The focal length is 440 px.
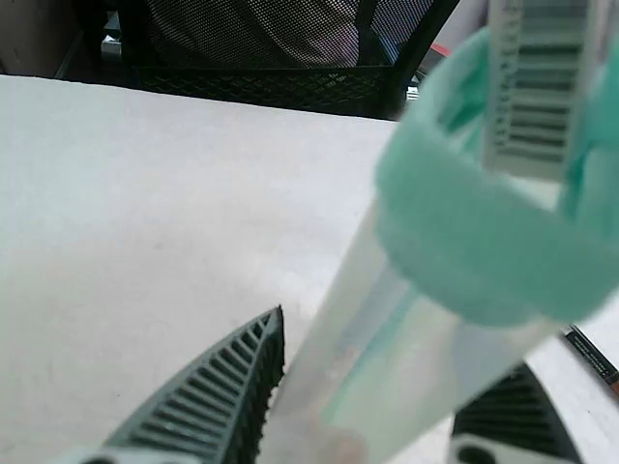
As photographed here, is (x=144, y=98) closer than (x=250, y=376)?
No

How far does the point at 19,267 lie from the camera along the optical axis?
10.22 inches

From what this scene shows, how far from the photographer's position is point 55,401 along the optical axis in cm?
21.5

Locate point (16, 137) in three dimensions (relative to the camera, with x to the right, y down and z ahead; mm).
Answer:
(-219, -69, 327)

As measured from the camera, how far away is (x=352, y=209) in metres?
0.329

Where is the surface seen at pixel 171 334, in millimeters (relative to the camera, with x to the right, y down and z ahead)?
(-77, 59, 246)

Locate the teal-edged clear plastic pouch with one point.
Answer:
(464, 242)

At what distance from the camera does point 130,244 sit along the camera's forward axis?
0.924 feet

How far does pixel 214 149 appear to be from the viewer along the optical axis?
1.148 feet

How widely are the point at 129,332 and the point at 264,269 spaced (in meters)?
0.087

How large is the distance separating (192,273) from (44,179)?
132 mm

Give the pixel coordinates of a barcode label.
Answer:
[529,87]

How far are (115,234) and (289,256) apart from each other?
0.374 ft

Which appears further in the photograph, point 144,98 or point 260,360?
point 144,98

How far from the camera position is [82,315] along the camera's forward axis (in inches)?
9.68

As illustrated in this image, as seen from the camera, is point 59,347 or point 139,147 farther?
point 139,147

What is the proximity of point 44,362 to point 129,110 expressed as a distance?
21.9 cm

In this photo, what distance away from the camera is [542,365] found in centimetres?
26.8

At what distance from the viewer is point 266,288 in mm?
274
